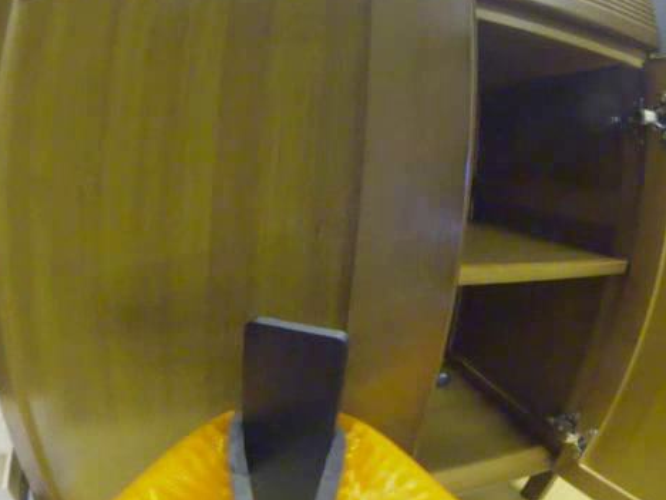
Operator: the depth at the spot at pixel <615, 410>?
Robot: 16.0 in
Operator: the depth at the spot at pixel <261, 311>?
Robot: 7.0 in
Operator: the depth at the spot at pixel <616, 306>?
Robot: 16.9 in
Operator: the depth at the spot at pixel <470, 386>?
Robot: 27.5 in
